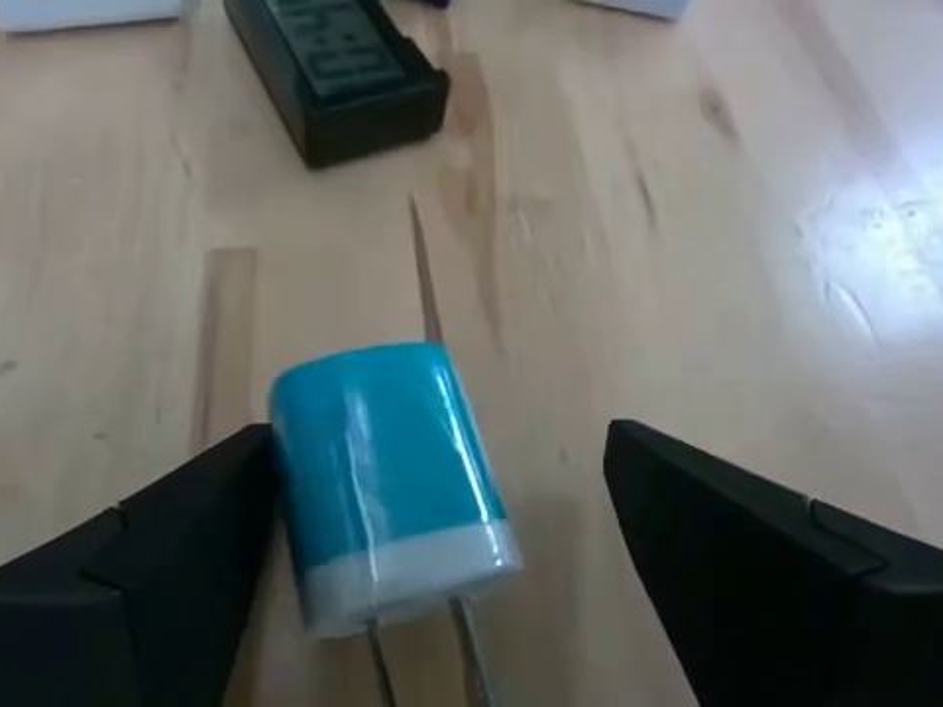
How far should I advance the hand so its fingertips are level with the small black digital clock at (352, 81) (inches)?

about 2.2 inches

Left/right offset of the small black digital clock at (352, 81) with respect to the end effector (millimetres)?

left: 20 millimetres

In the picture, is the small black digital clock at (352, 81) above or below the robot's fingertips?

above

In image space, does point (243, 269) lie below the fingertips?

no

